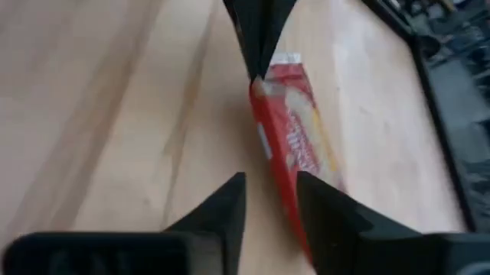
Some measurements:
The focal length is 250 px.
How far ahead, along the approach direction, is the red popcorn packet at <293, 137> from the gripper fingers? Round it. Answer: 9 centimetres
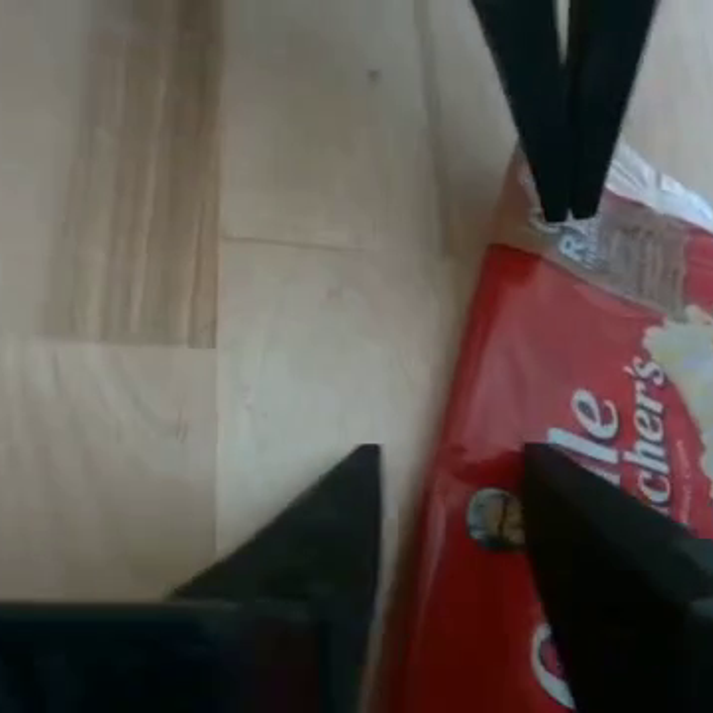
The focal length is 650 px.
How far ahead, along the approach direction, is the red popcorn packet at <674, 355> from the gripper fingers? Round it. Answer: 2 centimetres
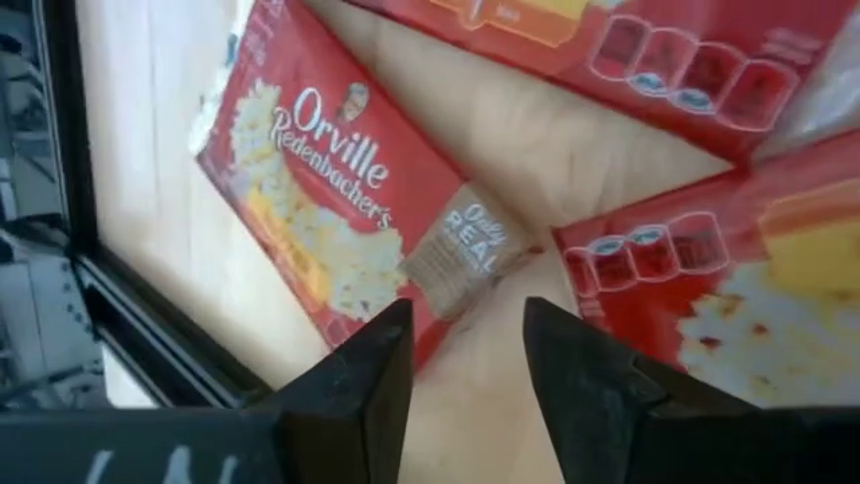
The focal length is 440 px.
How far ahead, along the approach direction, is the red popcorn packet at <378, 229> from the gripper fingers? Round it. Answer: 5 centimetres
